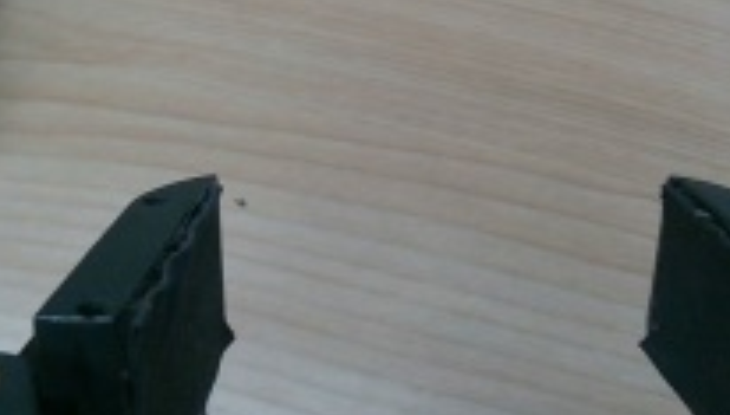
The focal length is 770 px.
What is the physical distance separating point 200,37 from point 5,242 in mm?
70

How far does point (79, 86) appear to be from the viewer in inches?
7.53

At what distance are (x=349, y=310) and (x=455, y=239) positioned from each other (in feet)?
0.09

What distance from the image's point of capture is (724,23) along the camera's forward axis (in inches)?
7.56

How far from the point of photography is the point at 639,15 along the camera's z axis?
19.5 cm

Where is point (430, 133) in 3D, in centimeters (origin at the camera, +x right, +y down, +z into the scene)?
(1.5, -1.7, 17.7)

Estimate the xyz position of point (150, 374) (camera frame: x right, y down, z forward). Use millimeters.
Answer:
(-20, 16, 74)

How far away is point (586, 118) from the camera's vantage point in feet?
0.58

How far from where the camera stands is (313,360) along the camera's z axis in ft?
0.48

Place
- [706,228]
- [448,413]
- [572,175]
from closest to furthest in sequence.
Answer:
1. [706,228]
2. [448,413]
3. [572,175]

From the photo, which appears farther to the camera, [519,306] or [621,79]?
[621,79]

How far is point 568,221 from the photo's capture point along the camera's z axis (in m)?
0.16

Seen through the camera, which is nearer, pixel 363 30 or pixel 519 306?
pixel 519 306

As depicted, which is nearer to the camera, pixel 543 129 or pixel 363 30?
pixel 543 129

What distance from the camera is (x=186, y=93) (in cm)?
18.8

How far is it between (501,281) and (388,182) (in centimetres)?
3.4

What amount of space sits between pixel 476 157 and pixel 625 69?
0.151 ft

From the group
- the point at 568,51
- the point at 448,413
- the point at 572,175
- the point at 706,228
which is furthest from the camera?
the point at 568,51

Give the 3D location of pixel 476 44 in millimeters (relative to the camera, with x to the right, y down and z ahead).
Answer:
(28, -41, 192)

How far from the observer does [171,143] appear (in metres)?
0.18

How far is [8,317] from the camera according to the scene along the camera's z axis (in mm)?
156

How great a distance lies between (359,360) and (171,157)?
0.217 feet

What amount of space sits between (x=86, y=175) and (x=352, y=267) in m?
0.07
